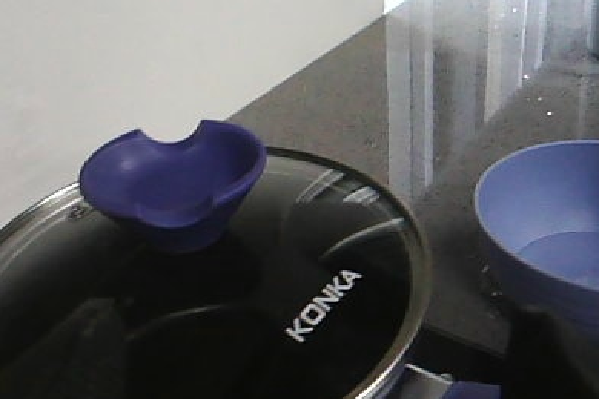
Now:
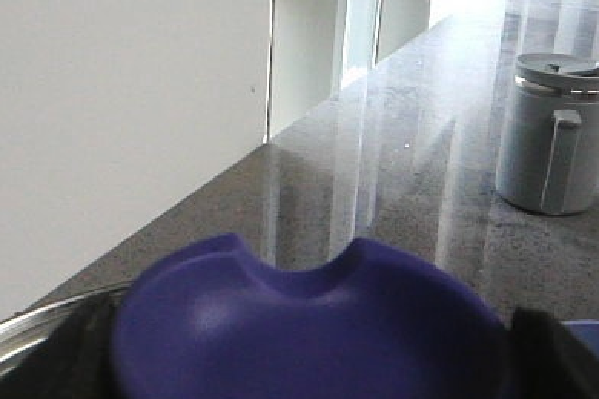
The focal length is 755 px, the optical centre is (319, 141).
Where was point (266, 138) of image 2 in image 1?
[386, 11]
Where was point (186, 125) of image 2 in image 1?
[306, 3]
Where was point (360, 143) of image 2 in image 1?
[471, 10]
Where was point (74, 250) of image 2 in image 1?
[221, 104]
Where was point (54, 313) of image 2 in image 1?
moved
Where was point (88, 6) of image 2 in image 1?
out of view
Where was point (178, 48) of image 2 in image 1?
out of view
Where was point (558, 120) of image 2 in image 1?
out of view
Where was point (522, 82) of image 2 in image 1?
out of view
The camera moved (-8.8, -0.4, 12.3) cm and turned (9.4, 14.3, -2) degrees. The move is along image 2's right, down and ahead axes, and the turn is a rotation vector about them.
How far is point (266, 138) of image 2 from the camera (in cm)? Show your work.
Match in image 1: (386, 11)
Lens distortion: small
Corrected for the turn = (386, 11) rotated by (-9.4, -14.3, 2) degrees = (199, 135)
Shift in x = 199 − 266 = -67 px
Pixels from centre = 199 − 319 = -120 px
Depth = (focal length × move right − pixels from centre × move ahead) / shift = (755 × (-8.8) − (-120) × 12.3) / (-67) = (-6644 − (-1476)) / (-67) = -5168 / (-67) = 77.1 cm
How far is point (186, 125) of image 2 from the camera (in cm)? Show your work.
Match in image 1: (306, 3)
Lens distortion: small
Corrected for the turn = (306, 3) rotated by (-9.4, -14.3, 2) degrees = (117, 123)
Shift in x = 117 − 186 = -69 px
Pixels from centre = 117 − 319 = -202 px
Depth = (focal length × move right − pixels from centre × move ahead) / shift = (755 × (-8.8) − (-202) × 12.3) / (-69) = (-6644 − (-2484.6)) / (-69) = -4159.4 / (-69) = 60.3 cm
